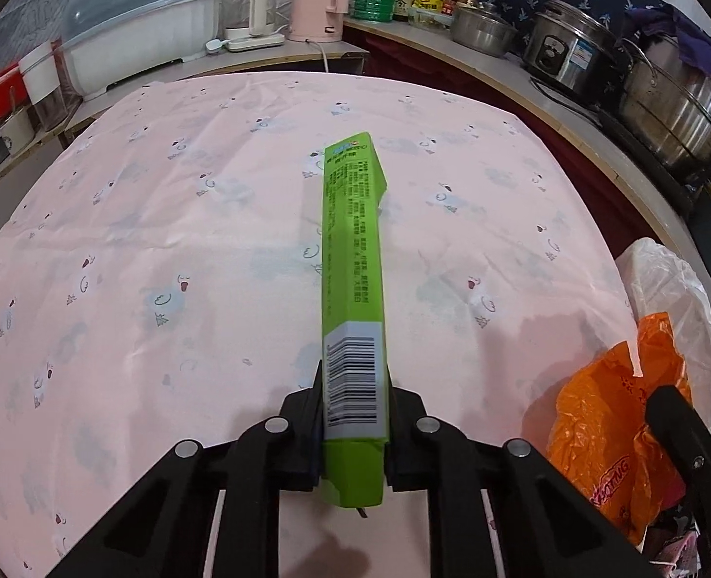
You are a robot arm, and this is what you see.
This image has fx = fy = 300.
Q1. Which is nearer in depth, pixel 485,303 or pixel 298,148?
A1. That would be pixel 485,303.

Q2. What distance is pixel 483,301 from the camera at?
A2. Estimated at 0.164 m.

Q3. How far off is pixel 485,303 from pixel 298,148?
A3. About 0.188 m apart.

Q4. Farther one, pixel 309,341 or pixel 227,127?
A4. I'd go with pixel 227,127.

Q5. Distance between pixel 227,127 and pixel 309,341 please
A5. Approximately 0.234 m.

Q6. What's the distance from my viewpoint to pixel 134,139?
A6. Pixel 134,139 sits about 0.233 m away.

